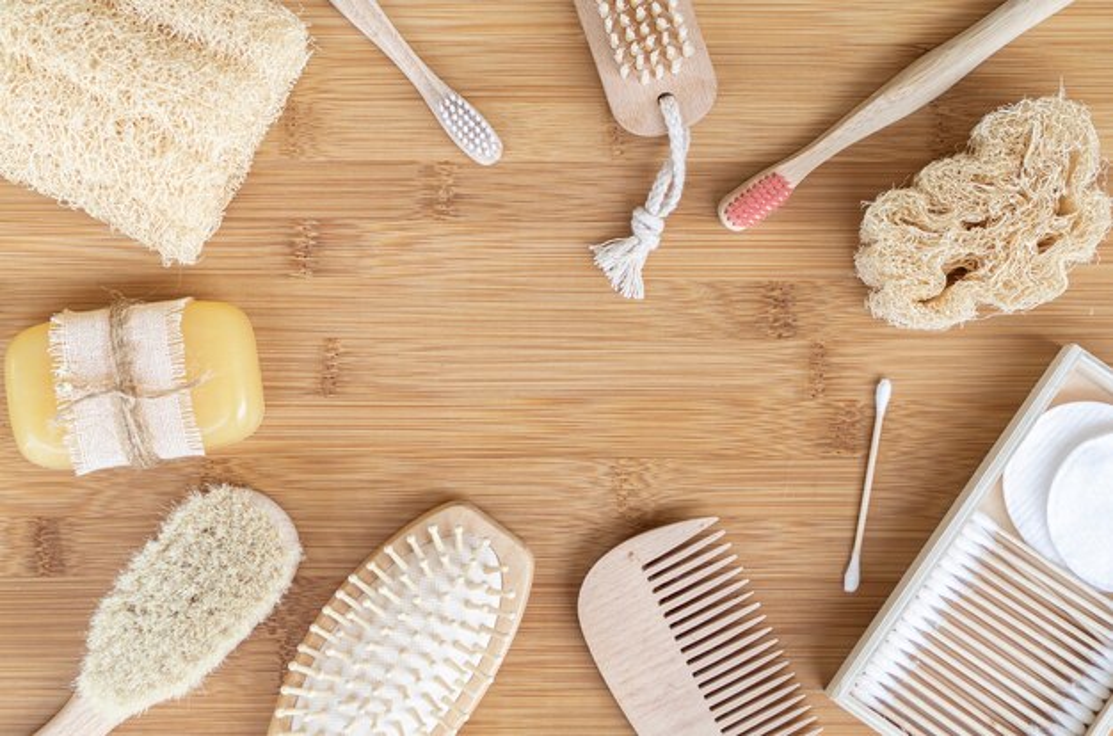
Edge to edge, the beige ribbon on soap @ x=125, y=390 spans 5.1 centimetres.
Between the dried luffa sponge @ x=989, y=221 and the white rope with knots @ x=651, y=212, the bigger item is the dried luffa sponge.
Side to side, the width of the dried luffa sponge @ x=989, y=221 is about 5.9 centimetres.
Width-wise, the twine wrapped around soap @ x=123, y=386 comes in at 4.8 centimetres.
